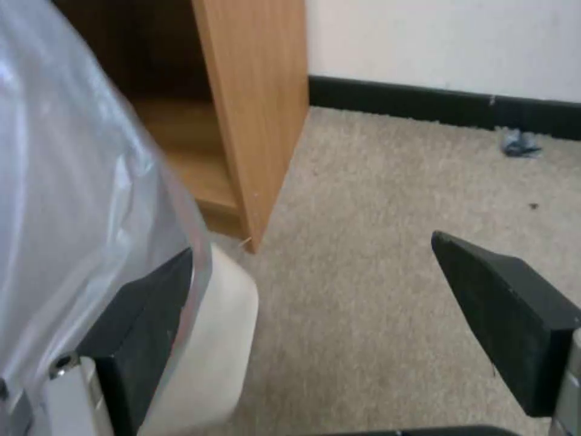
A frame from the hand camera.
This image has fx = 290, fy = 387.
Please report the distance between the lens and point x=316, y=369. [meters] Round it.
0.36 meters
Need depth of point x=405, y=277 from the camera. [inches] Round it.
16 inches
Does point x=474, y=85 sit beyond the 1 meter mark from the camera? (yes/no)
No
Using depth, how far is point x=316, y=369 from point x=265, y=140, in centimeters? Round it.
25 centimeters
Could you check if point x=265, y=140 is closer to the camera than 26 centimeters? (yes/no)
No
